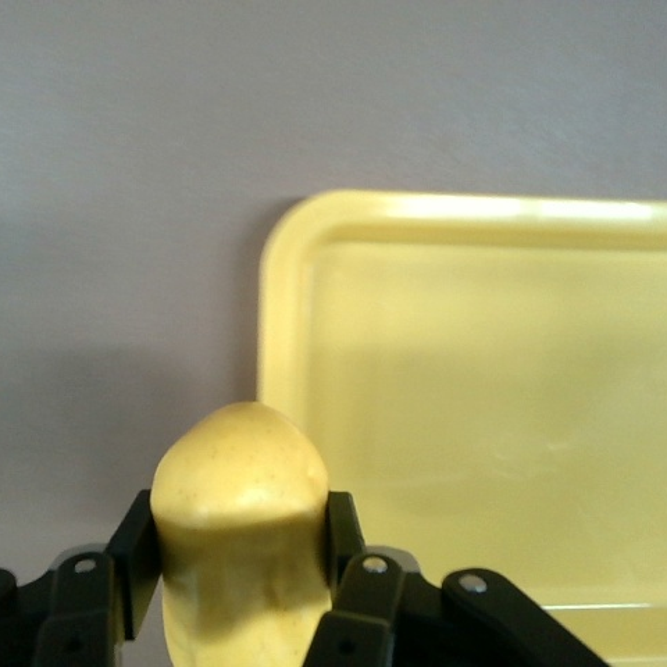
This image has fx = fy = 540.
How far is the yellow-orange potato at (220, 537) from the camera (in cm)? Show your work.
Physical size ≈ 4.1 cm
Edges: (159, 542), (324, 530)
Apparent size = sqrt((324 - 159)^2 + (542 - 530)^2) = 165 px
Distance = focal length * physical size / apparent size = 540 * 4.1 / 165 = 13.4 cm
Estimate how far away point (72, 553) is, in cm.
12.0
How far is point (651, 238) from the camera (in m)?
0.261
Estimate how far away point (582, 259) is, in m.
0.274
